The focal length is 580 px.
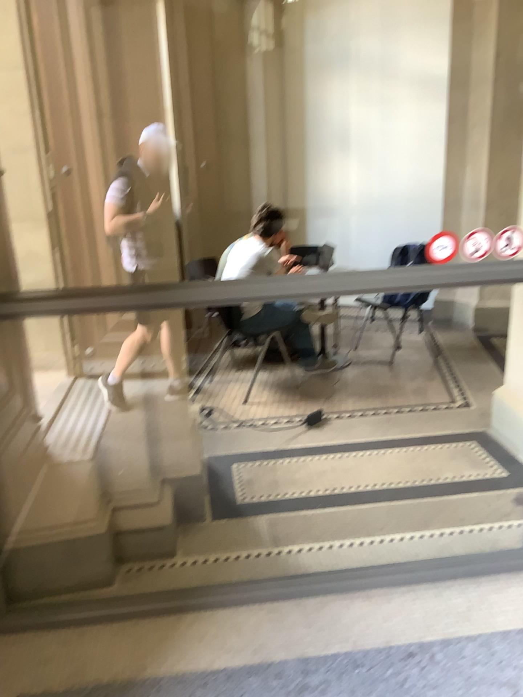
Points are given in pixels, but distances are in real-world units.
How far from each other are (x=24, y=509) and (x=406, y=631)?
1.40 m

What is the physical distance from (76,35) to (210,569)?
1966 mm

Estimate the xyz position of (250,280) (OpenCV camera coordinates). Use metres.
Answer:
(-0.04, -0.20, 1.79)

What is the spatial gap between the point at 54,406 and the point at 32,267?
1.60 ft

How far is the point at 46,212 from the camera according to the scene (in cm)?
191

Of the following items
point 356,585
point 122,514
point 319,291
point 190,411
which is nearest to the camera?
point 319,291

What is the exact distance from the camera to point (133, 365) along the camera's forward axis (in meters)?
2.32

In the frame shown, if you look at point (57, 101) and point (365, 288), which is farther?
point (57, 101)

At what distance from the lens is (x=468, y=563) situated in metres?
2.23

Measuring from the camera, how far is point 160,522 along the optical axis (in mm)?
2363

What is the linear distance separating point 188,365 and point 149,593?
2487 mm

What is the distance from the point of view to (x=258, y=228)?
12.9 ft

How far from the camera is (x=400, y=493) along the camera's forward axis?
281 centimetres

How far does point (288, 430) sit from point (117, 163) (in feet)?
6.32

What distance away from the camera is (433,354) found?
468 centimetres

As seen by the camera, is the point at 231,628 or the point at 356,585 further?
the point at 356,585

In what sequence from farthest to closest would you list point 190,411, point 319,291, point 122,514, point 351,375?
point 351,375 > point 190,411 > point 122,514 > point 319,291

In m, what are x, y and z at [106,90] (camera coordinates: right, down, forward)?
(-0.54, -0.88, 2.00)

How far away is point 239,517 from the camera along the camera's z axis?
2.65m

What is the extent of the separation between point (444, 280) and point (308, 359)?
2.49 meters

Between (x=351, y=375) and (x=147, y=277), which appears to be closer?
(x=147, y=277)

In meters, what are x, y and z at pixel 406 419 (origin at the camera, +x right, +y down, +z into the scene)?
(0.88, 0.45, 3.58)

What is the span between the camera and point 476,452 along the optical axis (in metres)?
3.16
